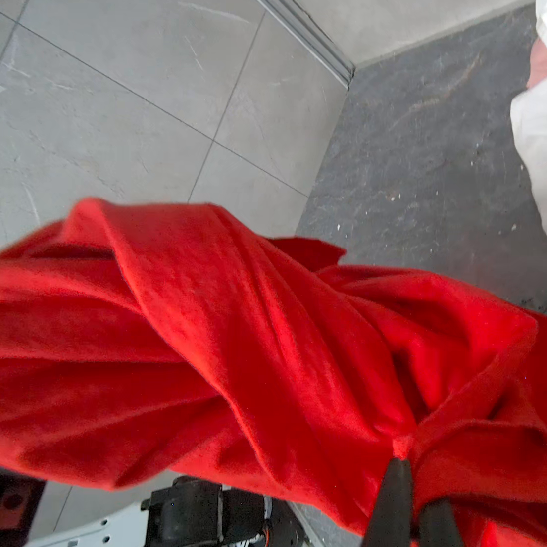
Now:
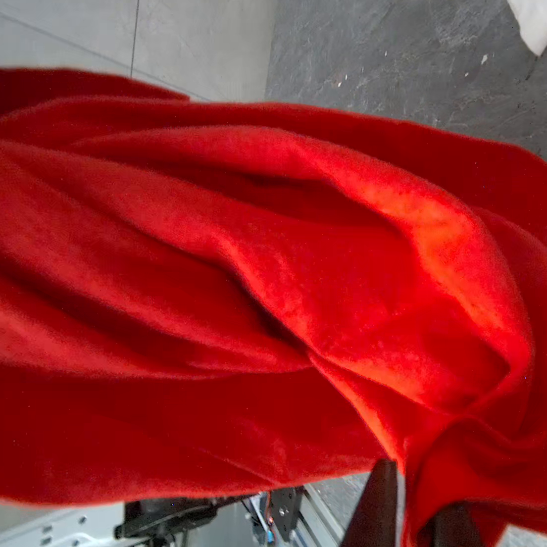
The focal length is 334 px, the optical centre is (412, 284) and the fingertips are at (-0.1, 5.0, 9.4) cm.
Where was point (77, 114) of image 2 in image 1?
[341, 272]
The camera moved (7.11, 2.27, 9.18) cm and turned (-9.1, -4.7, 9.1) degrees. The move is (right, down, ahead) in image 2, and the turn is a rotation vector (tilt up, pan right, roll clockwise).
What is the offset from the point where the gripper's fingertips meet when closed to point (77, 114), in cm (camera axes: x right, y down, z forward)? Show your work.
Same point in image 1: (341, 272)
Lens distortion: small
Corrected for the turn = (341, 272) rotated by (9.1, 4.7, -9.1) degrees = (363, 228)
Disparity in x = 363 - 77 = 286 px
Pixels from centre = 363 - 412 = -49 px
Depth = (focal length * move right - pixels from centre * move ahead) / disparity = (334 * 7.11 - (-49) * 9.18) / 286 = (2374.74 - (-449.82)) / 286 = 2824.56 / 286 = 9.9 cm
Right of the camera ~ -9.9 cm
Down from the camera ~ -4.7 cm
From the fingertips = (right, down, depth) - fingertips = (-9.9, -4.7, 9.9) - (-0.1, 5.0, 9.4) = (-9.8, -9.7, 0.5) cm
Between the fingers? no
